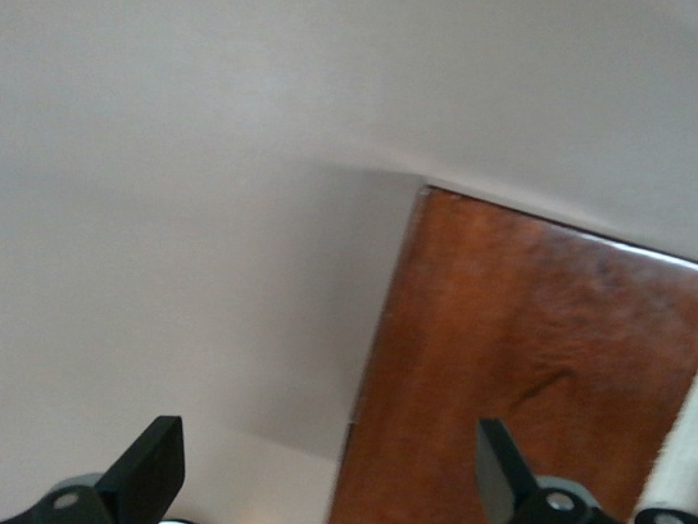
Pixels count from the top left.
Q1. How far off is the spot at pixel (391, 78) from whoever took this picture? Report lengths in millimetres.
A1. About 582 mm.

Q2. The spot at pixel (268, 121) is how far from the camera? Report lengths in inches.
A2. It's roughly 24.0 in from the lens.

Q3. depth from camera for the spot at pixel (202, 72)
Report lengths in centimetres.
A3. That's 61.0 cm.

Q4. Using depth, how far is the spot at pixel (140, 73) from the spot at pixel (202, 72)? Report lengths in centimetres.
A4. Straight line: 8.0 cm.

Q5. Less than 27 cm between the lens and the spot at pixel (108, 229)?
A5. No.

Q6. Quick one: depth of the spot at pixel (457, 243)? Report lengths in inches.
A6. Its depth is about 15.7 in.

